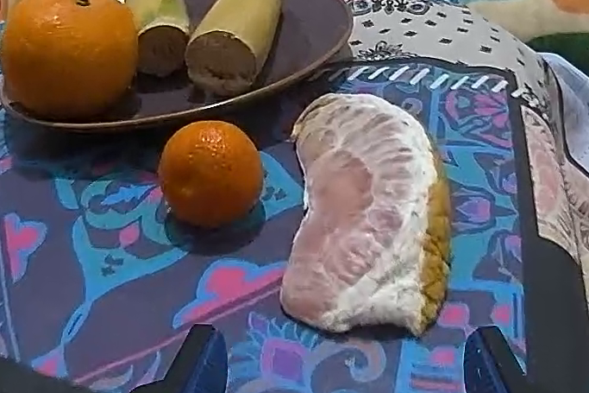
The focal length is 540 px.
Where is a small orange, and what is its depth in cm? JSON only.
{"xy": [210, 161], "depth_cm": 16.7}
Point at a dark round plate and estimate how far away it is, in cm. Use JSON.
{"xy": [316, 21], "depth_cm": 28.0}
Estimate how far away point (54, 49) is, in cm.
18.8
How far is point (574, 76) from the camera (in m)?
0.424
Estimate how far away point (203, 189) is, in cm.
16.7
